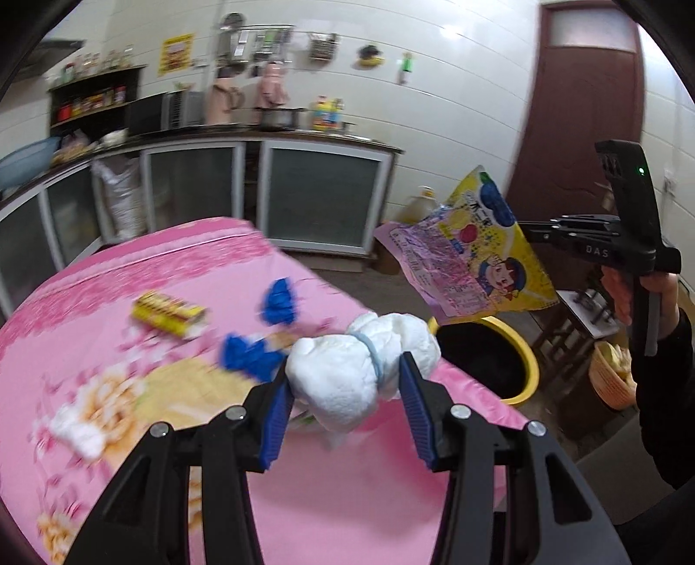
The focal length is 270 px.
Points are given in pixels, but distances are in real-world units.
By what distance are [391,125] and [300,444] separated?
1.86 m

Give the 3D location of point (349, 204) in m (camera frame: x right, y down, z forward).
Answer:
(0.011, -0.461, 1.302)

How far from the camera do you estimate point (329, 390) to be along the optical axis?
0.10 m

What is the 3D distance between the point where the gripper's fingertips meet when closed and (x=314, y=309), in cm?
30.4

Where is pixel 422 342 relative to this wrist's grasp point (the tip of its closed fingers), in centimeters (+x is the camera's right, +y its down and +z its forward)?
(3.9, -1.1, 0.2)

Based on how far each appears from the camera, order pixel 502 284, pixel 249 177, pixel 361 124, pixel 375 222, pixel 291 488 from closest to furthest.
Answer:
pixel 291 488
pixel 502 284
pixel 249 177
pixel 375 222
pixel 361 124

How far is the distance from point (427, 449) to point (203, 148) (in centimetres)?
143.8

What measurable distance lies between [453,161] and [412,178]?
358 mm

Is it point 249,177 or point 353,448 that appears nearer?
point 353,448

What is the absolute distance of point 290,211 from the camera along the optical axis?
1.29 m

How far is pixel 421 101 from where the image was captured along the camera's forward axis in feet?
4.64

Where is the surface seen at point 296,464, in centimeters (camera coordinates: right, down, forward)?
(-5.1, 17.0, 22.7)

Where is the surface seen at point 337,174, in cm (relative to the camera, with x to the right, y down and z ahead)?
(-4.8, -58.6, 119.4)

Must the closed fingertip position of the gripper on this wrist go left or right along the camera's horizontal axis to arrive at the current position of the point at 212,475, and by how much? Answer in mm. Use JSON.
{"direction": "left", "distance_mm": 31}

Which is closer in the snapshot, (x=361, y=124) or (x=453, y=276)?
(x=453, y=276)

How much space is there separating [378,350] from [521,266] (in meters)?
0.19

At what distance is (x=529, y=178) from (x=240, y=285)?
207.9 cm

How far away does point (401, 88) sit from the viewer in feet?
4.45

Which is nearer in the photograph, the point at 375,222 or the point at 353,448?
the point at 353,448

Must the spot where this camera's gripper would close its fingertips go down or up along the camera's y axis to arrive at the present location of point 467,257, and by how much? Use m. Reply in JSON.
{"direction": "up", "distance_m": 0.073}

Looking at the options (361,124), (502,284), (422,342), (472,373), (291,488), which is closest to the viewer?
(422,342)

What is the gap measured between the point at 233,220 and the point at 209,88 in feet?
4.56

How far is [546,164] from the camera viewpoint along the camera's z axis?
1.32 metres

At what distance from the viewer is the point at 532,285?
0.22m

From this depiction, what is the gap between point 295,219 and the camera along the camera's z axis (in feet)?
4.34

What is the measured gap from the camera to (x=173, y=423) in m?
0.22

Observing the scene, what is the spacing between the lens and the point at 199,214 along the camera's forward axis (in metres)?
1.25
